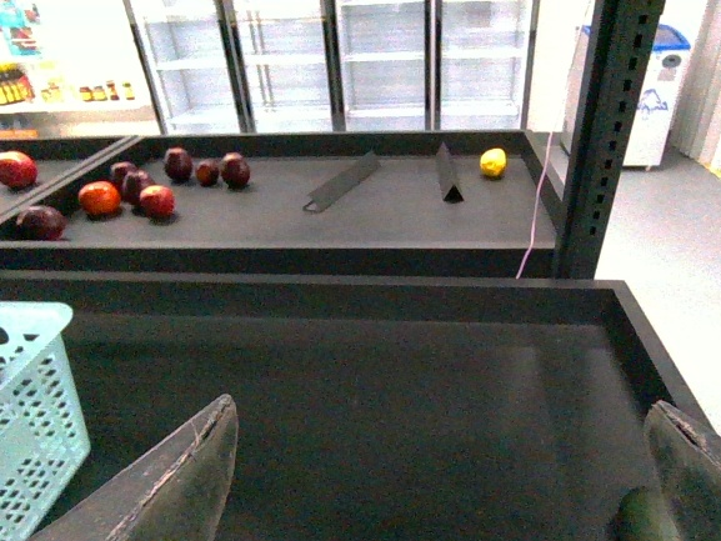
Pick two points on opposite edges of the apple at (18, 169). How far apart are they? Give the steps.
Physical size ~ 9.8 cm
Edges: (18, 153), (18, 189)
Apparent size = 189 - 153 = 36 px
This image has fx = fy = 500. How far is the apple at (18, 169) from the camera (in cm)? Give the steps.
Depth = focal length * physical size / apparent size = 500 * 9.8 / 36 = 136.1 cm
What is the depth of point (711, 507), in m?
0.081
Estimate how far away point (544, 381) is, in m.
0.684
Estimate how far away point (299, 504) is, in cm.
52.9
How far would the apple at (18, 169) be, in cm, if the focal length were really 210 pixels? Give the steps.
Depth = focal length * physical size / apparent size = 210 * 9.8 / 36 = 57.2 cm
